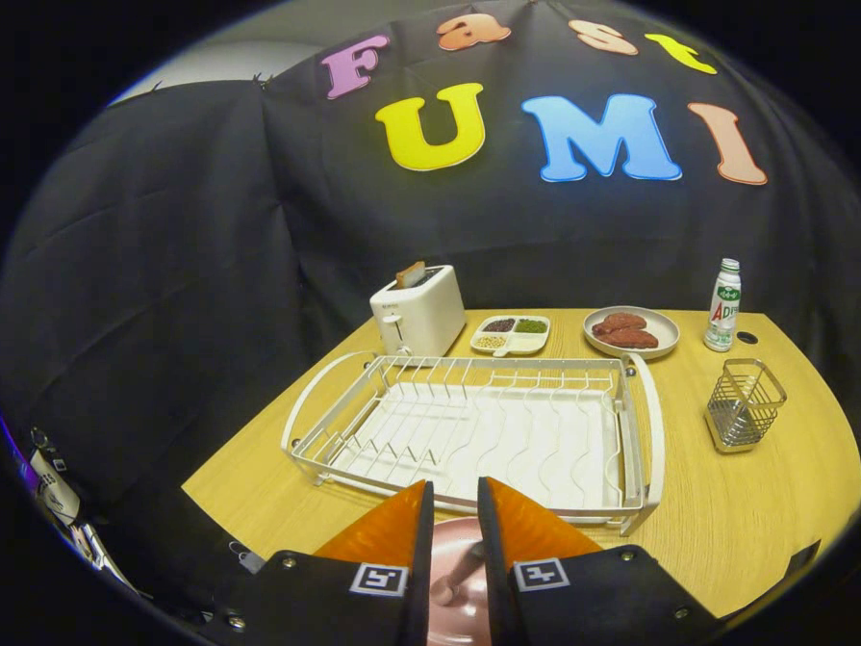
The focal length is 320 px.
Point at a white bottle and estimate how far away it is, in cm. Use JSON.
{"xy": [717, 343], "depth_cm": 44.2}
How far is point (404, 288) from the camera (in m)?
0.599
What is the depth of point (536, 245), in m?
0.712
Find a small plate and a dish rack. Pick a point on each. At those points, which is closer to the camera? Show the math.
Small plate: at (494, 343), depth: about 62.1 cm
Dish rack: at (443, 420), depth: about 44.2 cm
Comparison: 44.2 < 62.1
Answer: dish rack
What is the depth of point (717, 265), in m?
0.551
